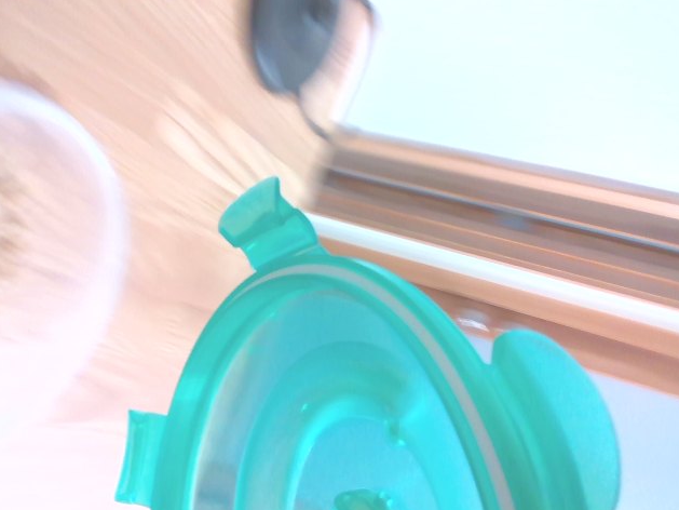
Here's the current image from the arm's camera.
What distance is the food container @ (49, 224) from the camera at in inches? Tell me briefly.
Answer:
About 15.9 inches from the camera.
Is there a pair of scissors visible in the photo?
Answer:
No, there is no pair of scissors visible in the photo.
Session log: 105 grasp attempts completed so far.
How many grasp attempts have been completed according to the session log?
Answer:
105 grasp attempts.
I want to know how far the surface at (349, 70) is from the camera. [inches] Tell me briefly.
Answer:
It's 28.6 inches away.
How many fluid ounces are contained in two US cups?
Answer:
Two US cups contain 16 US fluid ounces.
what is distance of the surface at (97, 271) to the camera
[inches] Tell me briefly.
Answer:
The depth is 17.9 inches.
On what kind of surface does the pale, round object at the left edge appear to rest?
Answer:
A light wood-grained surface.
Guess how far the surface at (234, 66) is from the lens. [inches] Tell me briefly.
Answer:
21.0 inches or so.
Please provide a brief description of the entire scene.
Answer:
A translucent teal, rounded lid-like object with projecting tabs occupies the lower centre of a bright, partly blurred view. A pale round object lies at the left on a light wood-grained surface, and a dark object is blurred near the top. Brown and white bands and a large pale panel extend across the right side.
